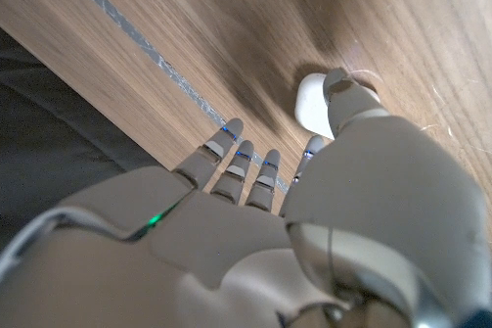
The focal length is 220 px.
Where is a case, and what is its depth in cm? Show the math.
Pixel: (311, 103)
Edge pixels: (307, 76), (314, 132)
Size in the image = √((314 − 307)² + (132 − 76)²) = 56 px
Physical size ≈ 4.0 cm
Depth = focal length × physical size ÷ size in the image = 220 × 4.0 ÷ 56 = 15.7 cm
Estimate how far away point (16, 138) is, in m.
0.339
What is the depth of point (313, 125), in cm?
17.1
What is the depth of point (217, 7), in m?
0.161
